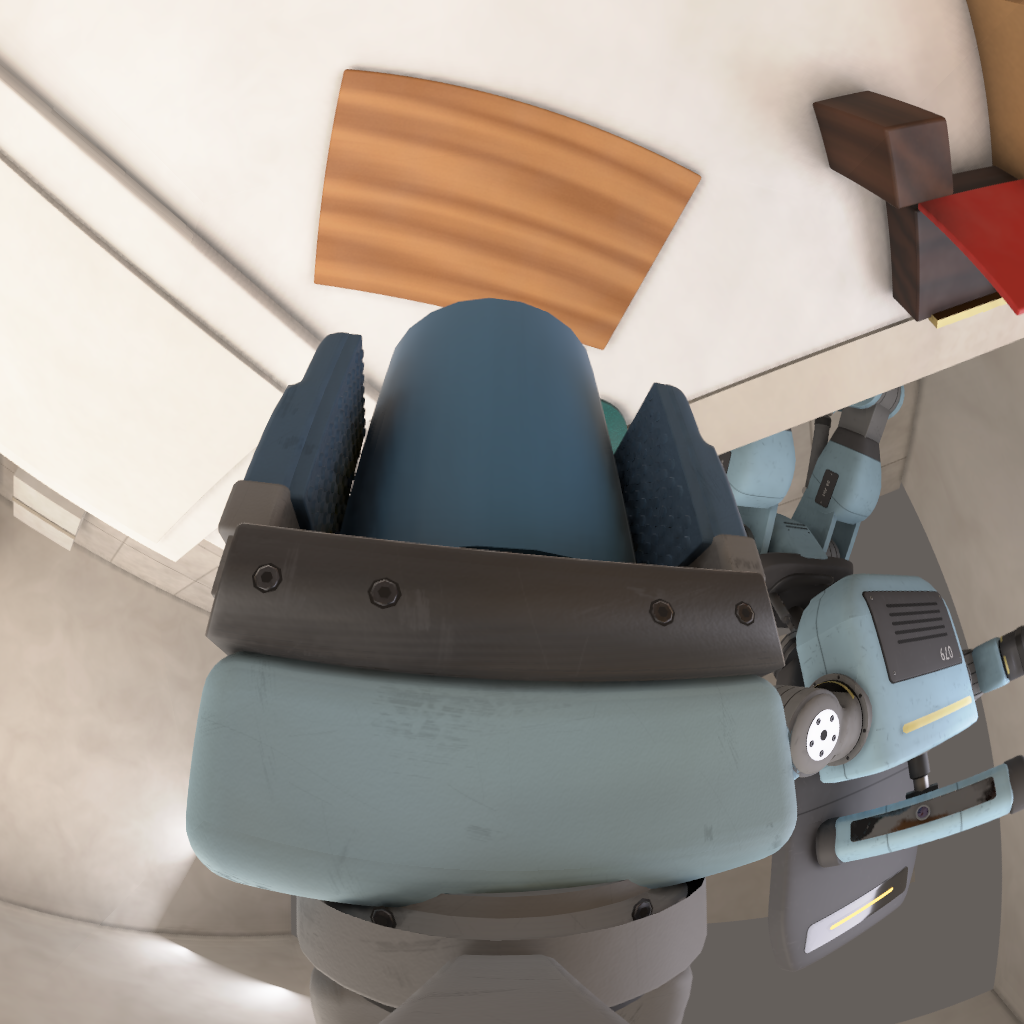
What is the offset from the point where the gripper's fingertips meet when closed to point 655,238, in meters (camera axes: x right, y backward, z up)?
(0.113, -0.168, 0.179)

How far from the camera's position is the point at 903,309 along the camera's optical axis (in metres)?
0.316

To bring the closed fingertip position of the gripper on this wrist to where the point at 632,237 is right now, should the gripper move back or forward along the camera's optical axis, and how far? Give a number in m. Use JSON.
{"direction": "forward", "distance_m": 0.168}

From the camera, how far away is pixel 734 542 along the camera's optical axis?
0.292ft

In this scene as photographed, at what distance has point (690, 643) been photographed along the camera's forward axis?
0.068m

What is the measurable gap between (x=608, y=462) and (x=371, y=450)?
6.0 centimetres

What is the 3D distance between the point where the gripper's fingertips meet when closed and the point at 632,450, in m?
0.041

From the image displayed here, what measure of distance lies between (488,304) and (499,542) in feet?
0.278

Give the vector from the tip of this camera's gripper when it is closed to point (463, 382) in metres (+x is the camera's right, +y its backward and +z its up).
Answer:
(-0.009, 0.020, 0.001)

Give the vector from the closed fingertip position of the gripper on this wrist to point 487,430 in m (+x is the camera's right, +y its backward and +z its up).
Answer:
(-0.002, 0.031, -0.013)

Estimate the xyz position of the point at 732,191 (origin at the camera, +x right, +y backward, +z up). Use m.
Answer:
(0.168, -0.260, 0.245)

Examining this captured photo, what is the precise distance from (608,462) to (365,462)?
61 millimetres

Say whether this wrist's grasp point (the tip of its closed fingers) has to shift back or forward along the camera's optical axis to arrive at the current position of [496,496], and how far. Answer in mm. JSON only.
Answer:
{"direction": "back", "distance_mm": 41}

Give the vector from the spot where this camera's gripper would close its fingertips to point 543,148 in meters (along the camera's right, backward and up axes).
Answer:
(0.024, -0.113, 0.216)

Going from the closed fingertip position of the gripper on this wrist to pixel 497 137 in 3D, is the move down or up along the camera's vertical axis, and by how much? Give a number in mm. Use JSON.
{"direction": "up", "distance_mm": 220}

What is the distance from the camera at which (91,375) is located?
0.337 m

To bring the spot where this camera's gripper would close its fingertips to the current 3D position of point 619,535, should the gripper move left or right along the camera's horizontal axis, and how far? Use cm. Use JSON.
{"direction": "right", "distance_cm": 2.7}

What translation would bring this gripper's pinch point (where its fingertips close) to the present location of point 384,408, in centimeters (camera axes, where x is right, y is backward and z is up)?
(-3.1, 1.1, -0.3)

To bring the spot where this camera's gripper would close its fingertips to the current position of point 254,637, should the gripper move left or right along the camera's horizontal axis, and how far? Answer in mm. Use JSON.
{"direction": "left", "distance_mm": 32}

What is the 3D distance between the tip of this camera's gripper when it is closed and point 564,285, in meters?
0.260
